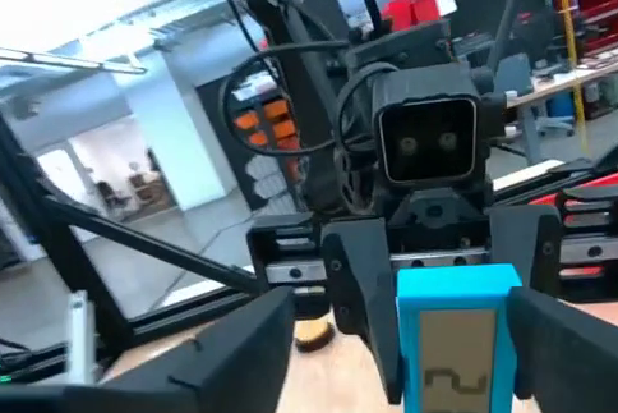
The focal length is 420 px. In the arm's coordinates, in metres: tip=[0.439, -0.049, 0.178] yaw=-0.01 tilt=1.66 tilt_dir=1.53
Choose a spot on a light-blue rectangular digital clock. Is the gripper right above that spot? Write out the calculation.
Light-blue rectangular digital clock: pixel (451, 298)
Where the gripper would land: (423, 365)
Gap right in the image ≈ 0.013 m
Gap up in the image ≈ 0.002 m
Image right, in the arm's axes = (cos(yaw), sin(yaw)) = (cos(-0.01), sin(-0.01)) = (1.000, -0.010)
Image up, in the arm's axes = (-sin(yaw), cos(yaw)) = (0.010, 1.000)
Move = gap right × image right + gap up × image up = 0.013 × (1.000, -0.010) + 0.002 × (0.010, 1.000) = (0.013, 0.002) m
New position = tip + move = (0.439, -0.049) + (0.013, 0.002) = (0.452, -0.047) m
Length of the move = √(0.013² + 0.002²) = 0.013 m
Lined up (within 0.02 m)? 0.013 < 0.02, so yes
